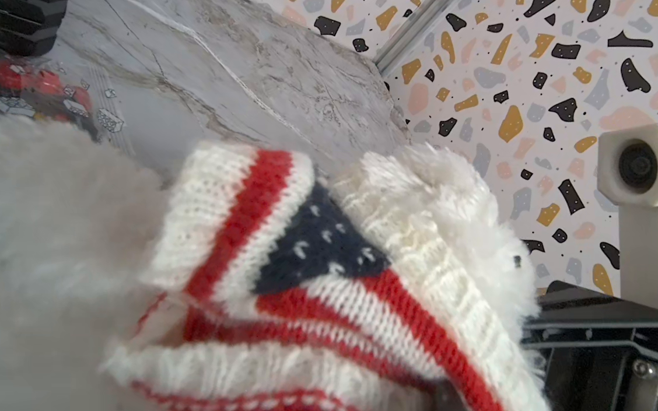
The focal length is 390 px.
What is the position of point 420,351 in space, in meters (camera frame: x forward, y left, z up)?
(0.085, -0.020, -0.030)

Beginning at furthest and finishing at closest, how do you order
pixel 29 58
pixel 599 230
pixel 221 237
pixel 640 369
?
pixel 599 230
pixel 29 58
pixel 640 369
pixel 221 237

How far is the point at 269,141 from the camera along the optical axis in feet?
1.493

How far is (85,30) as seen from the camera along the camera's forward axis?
0.375 meters

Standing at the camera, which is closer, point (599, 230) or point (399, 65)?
point (599, 230)

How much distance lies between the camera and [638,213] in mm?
158

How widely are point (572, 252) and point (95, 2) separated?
0.712m

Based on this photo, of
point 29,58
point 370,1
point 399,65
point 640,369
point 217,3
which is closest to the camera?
point 640,369

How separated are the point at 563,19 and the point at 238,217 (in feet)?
2.469

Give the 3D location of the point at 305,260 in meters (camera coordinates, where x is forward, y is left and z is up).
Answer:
(0.085, 0.004, -0.011)

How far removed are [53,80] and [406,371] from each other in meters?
0.322

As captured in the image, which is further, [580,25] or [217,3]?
[580,25]

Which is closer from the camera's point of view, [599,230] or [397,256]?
[397,256]

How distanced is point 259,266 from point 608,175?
0.524ft

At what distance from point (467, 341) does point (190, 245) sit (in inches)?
2.45

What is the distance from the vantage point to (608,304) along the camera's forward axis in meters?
0.147

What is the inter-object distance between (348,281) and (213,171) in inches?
1.41

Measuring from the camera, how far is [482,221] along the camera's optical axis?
0.112 m

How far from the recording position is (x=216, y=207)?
8.6cm

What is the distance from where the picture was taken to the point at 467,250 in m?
0.104

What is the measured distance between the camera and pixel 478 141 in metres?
0.720

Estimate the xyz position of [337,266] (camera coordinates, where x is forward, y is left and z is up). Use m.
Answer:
(0.086, -0.002, -0.012)

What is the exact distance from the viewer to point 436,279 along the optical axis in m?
0.089
